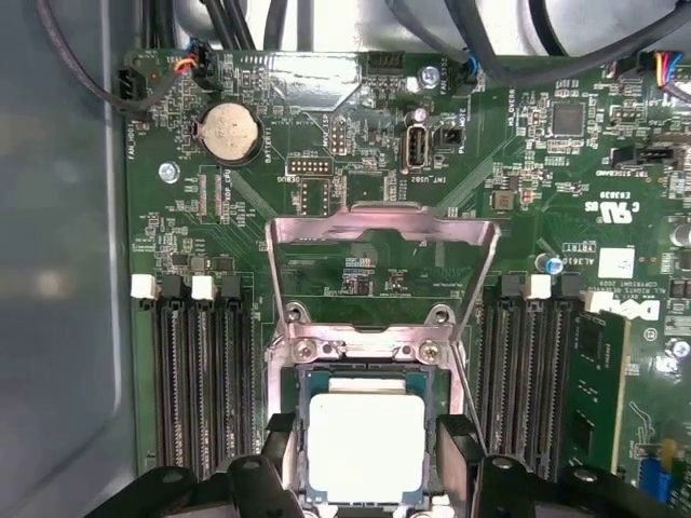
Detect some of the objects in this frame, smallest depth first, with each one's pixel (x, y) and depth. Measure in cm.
- black cable: [676, 21]; 14.1 cm
- black USB port: [416, 138]; 14.5 cm
- green motherboard: [579, 331]; 15.5 cm
- black RAM slot: [567, 312]; 15.6 cm
- black cable: [540, 19]; 15.8 cm
- silver capacitor: [680, 236]; 16.1 cm
- black RAM slot: [200, 324]; 16.1 cm
- black RAM slot: [543, 342]; 16.3 cm
- black cable: [239, 24]; 16.4 cm
- black RAM slot: [512, 373]; 16.5 cm
- black RAM slot: [242, 372]; 16.5 cm
- black cable: [148, 32]; 16.6 cm
- black cable: [274, 25]; 16.7 cm
- black cable: [306, 16]; 16.7 cm

